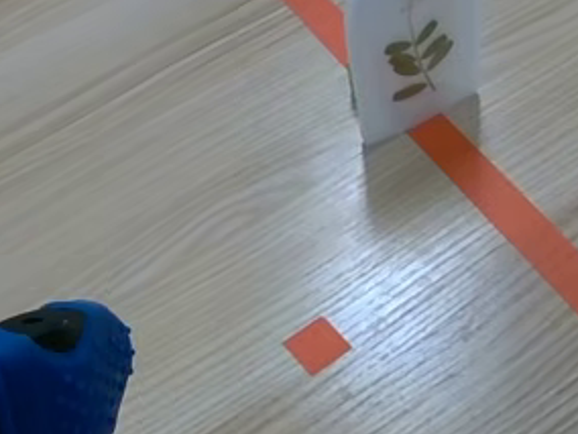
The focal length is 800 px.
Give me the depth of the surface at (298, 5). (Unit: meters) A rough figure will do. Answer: It's roughly 0.44 m from the lens.
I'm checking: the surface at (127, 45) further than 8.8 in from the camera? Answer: Yes
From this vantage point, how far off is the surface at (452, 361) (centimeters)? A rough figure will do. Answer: About 31 cm from the camera.
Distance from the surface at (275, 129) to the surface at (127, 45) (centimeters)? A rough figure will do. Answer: Approximately 10 cm.
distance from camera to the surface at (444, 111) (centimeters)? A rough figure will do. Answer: Close to 38 cm.
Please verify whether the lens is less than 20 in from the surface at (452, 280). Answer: Yes
